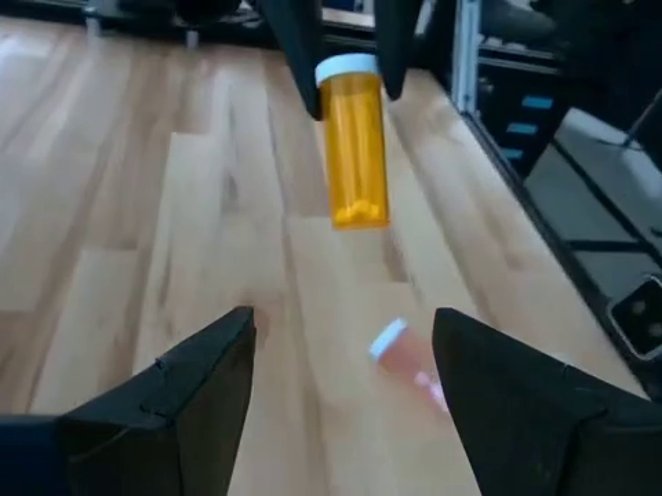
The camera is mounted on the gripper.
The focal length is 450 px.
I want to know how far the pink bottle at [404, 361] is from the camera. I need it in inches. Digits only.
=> 10.7
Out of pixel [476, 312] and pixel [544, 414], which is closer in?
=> pixel [544, 414]
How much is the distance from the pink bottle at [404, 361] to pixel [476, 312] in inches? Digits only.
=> 3.0
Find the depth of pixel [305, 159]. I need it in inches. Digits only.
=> 15.7
